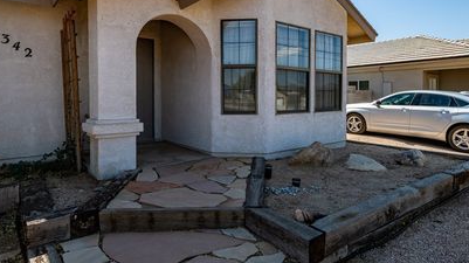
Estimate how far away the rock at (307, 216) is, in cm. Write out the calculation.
Edge pixels: (294, 209), (325, 216)
True size: about 31.2 cm
Apparent size = sqrt((325 - 294)^2 + (216 - 209)^2) = 32 px
Focal length: about 290 px
Depth = focal length * true size / apparent size = 290 * 31.2 / 32 = 282.8 cm
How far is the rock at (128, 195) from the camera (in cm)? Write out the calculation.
Edge pixels: (116, 195), (138, 197)
True size: about 26.5 cm
Apparent size = sqrt((138 - 116)^2 + (197 - 195)^2) = 22 px
Depth = focal length * true size / apparent size = 290 * 26.5 / 22 = 349.3 cm
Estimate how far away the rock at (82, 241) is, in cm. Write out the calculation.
Edge pixels: (61, 248), (99, 239)
True size: about 37.3 cm
Apparent size = sqrt((99 - 61)^2 + (248 - 239)^2) = 39 px
Depth = focal length * true size / apparent size = 290 * 37.3 / 39 = 277.4 cm
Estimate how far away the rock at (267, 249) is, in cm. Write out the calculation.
Edge pixels: (256, 242), (276, 252)
True size: about 20.9 cm
Apparent size = sqrt((276 - 256)^2 + (252 - 242)^2) = 22 px
Depth = focal length * true size / apparent size = 290 * 20.9 / 22 = 275.5 cm
